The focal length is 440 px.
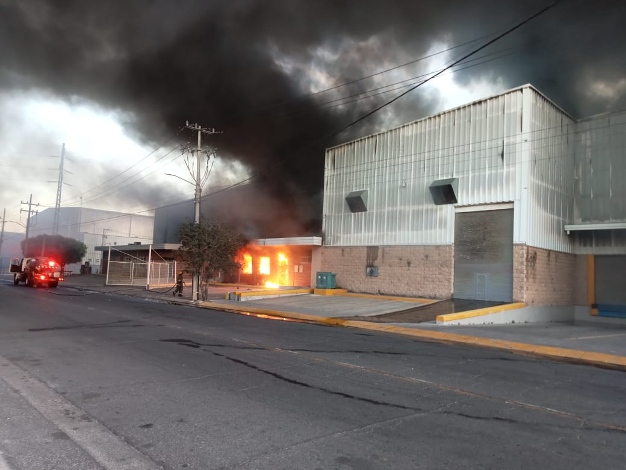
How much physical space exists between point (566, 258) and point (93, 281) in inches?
1297

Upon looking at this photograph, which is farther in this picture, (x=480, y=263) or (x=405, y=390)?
(x=480, y=263)

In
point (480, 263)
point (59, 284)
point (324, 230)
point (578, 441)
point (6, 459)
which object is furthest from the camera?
point (59, 284)

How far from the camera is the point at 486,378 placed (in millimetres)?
6215

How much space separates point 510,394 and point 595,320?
55.9 ft

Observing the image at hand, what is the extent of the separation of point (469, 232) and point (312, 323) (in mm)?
8684

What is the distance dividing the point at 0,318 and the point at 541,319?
18.0 metres

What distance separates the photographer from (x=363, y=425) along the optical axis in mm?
4062

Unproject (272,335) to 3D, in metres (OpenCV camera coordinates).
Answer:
(-0.89, 2.22, 9.66)

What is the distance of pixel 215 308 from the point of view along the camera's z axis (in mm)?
17359

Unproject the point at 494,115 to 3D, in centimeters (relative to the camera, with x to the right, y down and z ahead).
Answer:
(732, -480, 1773)

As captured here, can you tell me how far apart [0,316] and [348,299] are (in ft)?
43.4

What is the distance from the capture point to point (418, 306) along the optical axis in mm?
17156

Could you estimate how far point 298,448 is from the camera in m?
3.49

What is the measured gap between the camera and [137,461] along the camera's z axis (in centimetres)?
323

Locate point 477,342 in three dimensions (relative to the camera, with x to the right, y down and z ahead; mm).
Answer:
(3852, 2523, 10320)

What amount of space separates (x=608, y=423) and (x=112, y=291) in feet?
82.3

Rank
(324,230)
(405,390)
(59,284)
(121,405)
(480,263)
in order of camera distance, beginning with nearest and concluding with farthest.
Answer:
(121,405) < (405,390) < (480,263) < (324,230) < (59,284)

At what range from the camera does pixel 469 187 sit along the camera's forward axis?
60.0 feet

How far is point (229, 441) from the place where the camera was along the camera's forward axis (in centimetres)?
359

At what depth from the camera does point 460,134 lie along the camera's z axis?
18.8 m

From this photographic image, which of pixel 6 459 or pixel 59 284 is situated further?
pixel 59 284

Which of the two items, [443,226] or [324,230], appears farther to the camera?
[324,230]
